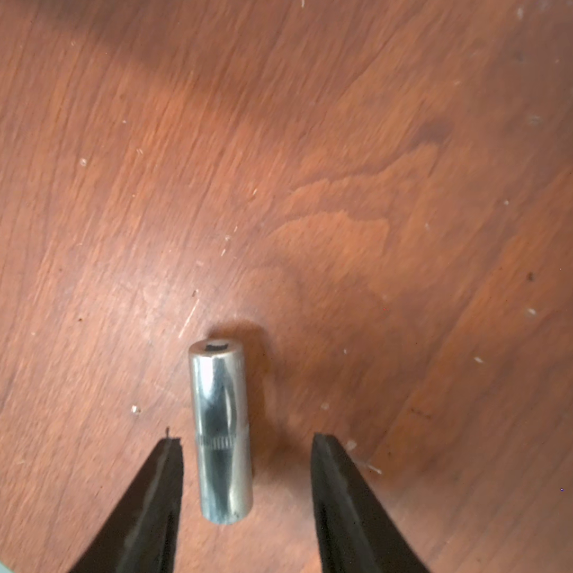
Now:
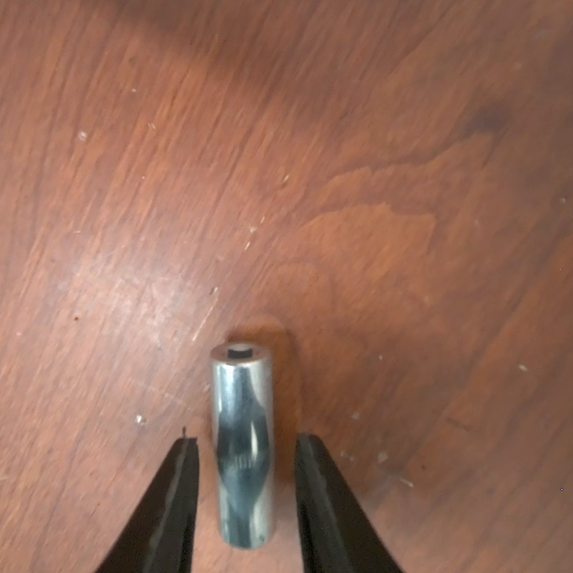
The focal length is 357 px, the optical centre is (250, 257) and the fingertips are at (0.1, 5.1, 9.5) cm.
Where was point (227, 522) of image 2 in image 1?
[208, 500]
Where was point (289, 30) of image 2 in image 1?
[253, 63]
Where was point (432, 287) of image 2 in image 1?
[389, 286]
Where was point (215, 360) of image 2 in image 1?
[193, 353]
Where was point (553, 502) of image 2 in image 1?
[516, 490]
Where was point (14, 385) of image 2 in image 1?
[29, 379]
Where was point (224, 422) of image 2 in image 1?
[201, 408]
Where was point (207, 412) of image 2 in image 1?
[192, 402]
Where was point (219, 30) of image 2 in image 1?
[194, 67]
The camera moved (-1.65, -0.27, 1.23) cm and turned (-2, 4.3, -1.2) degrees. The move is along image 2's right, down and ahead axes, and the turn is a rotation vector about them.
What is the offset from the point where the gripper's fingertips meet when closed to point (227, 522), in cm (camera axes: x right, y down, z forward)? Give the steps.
Same point in image 1: (208, 500)
Lens distortion: small
Corrected for the turn = (208, 500) rotated by (2, -4.3, 1.2) degrees = (177, 484)
Disparity in x = 177 - 227 = -50 px
Pixels from centre = 177 - 250 = -73 px
Depth = (focal length * move right - pixels from centre * move ahead) / disparity = (357 * (-1.65) - (-73) * 1.23) / (-50) = (-589.05 - (-89.79)) / (-50) = -499.26 / (-50) = 10.0 cm
Right of the camera: about -0.6 cm
Down from the camera: about 6.9 cm
From the fingertips = (right, down, depth) - fingertips = (-0.6, 6.9, 10.0) - (0.1, 5.1, 9.5) = (-0.7, 1.8, 0.5) cm
Would closing now pinch that exact spot? no
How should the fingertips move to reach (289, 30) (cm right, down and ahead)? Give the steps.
Same point in image 1: (253, 63)
Lens distortion: small
Corrected for the turn = (253, 63) rotated by (2, -4.3, 1.2) degrees = (230, 46)
Disparity in x = 230 - 289 = -59 px
Pixels from centre = 230 - 250 = -20 px
Depth = (focal length * move right - pixels from centre * move ahead) / disparity = (357 * (-1.65) - (-20) * 1.23) / (-59) = (-589.05 - (-24.6)) / (-59) = -564.45 / (-59) = 9.6 cm
Right of the camera: about 1.1 cm
Down from the camera: about -5.7 cm
From the fingertips = (right, down, depth) - fingertips = (1.1, -5.7, 9.6) - (0.1, 5.1, 9.5) = (1.0, -10.8, 0.1) cm
Would closing now pinch that exact spot? no
